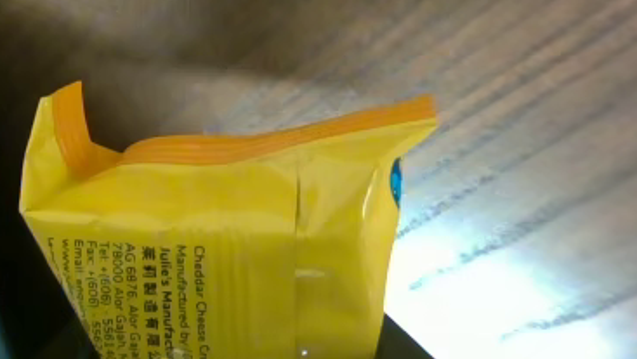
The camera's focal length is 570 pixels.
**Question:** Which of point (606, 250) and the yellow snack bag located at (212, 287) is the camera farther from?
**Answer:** Point (606, 250).

